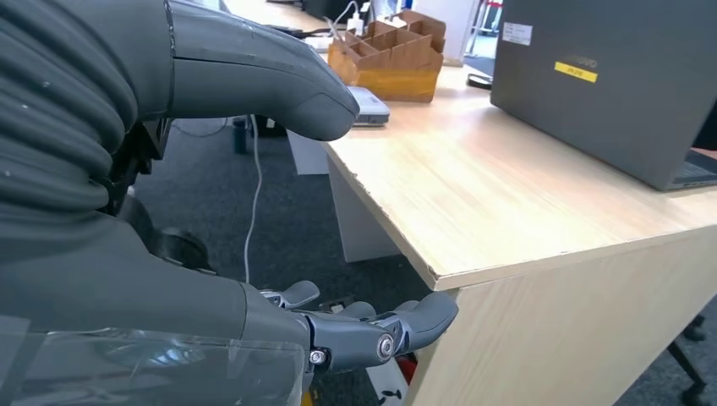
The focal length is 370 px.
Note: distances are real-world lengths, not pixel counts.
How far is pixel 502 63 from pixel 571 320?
474 millimetres

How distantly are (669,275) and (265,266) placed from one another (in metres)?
1.130

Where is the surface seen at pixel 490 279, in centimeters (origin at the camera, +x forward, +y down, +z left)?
(31.2, 6.2, -11.5)

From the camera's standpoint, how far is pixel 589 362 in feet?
1.822

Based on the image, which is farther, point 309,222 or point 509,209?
point 309,222

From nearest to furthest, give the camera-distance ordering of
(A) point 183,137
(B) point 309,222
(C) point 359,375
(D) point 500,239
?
(D) point 500,239 < (C) point 359,375 < (B) point 309,222 < (A) point 183,137

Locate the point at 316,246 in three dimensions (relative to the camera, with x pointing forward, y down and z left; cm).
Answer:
(145.3, 15.4, 16.2)

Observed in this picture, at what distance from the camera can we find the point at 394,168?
0.438 meters

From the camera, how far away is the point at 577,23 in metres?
0.519

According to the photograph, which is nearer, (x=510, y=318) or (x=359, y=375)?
(x=510, y=318)

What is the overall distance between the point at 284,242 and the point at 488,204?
1138 mm

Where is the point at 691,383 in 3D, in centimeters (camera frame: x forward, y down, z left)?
(118.5, 57.5, -109.3)

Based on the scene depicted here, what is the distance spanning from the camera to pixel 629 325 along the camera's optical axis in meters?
0.527

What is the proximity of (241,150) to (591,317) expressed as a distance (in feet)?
6.126

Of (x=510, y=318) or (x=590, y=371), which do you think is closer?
(x=510, y=318)

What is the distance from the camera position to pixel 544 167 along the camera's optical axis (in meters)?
0.510

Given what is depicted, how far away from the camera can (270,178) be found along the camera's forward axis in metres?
1.839

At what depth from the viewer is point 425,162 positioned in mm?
464

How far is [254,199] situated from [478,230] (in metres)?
1.429

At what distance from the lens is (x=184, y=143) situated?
199.6 centimetres

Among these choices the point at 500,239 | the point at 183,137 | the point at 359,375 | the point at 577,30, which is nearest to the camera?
the point at 500,239

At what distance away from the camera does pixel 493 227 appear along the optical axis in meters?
0.358

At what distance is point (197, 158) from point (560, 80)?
1.740 metres
